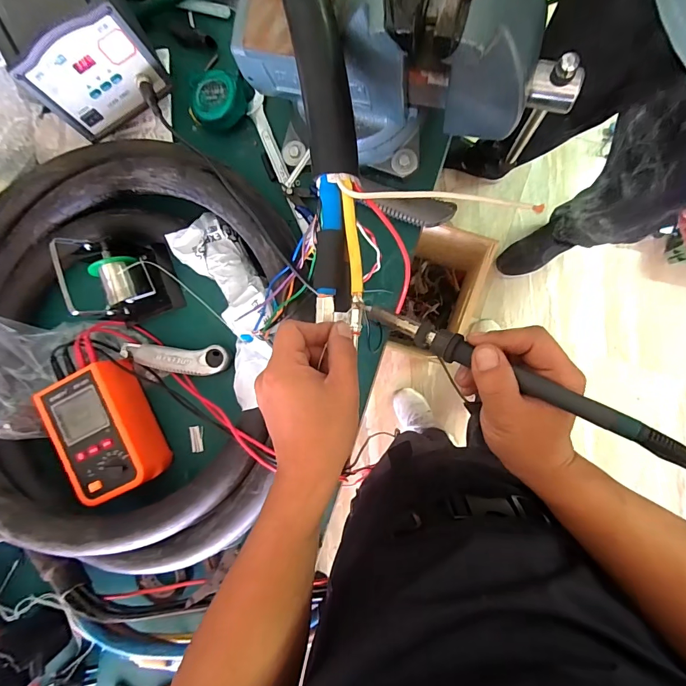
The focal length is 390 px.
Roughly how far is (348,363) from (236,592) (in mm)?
176

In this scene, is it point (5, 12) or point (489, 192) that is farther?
point (489, 192)

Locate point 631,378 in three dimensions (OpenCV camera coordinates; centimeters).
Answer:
(91.6, 11.3, 119.8)

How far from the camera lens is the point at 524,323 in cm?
122.9

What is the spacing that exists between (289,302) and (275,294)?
0.69 inches

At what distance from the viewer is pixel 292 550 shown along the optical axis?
0.875ft

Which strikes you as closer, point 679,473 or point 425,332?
point 425,332

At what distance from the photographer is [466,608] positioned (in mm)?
236

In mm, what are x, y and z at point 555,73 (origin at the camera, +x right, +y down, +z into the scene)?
(186, -235, 336)

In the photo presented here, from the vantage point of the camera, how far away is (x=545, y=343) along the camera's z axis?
0.824ft

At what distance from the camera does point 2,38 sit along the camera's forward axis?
425mm

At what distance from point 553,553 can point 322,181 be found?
33.5cm

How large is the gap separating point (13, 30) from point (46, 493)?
0.518 m

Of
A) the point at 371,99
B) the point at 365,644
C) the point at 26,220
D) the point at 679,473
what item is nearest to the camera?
the point at 365,644

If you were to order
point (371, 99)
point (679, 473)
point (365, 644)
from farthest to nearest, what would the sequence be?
1. point (679, 473)
2. point (371, 99)
3. point (365, 644)

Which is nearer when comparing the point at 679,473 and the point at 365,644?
the point at 365,644

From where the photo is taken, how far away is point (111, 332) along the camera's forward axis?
0.540 m

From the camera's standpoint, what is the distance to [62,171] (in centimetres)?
51.5

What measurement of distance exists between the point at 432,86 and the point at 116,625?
0.738m

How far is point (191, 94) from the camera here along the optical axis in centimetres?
49.2

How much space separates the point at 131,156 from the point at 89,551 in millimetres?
458

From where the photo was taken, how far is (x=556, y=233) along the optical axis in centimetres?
117.5

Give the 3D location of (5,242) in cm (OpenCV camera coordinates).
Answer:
(-44.1, -13.1, 53.0)
